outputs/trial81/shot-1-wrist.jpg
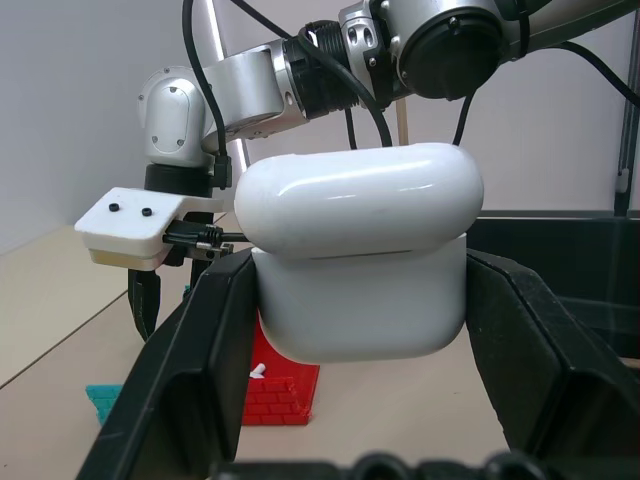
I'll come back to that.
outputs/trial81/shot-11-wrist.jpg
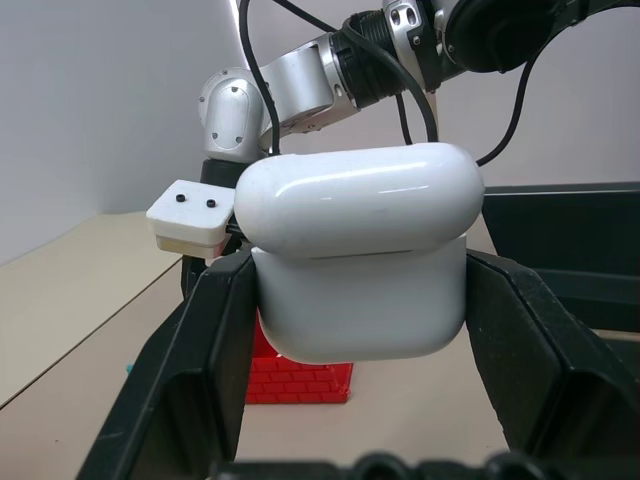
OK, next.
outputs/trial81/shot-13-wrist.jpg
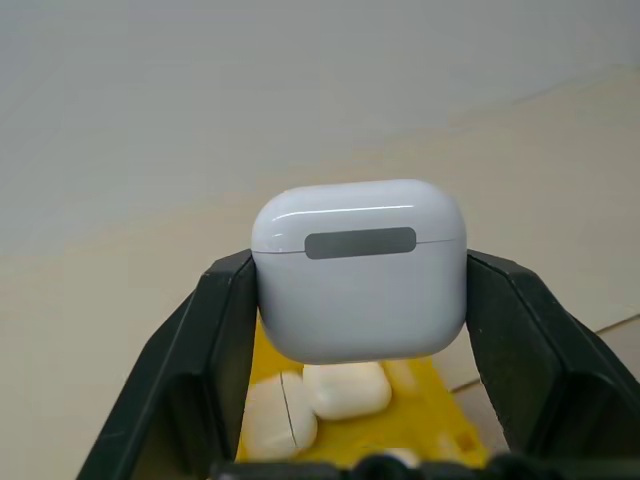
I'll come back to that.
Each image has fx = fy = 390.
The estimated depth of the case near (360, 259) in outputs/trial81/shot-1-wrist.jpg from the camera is 9 centimeters.
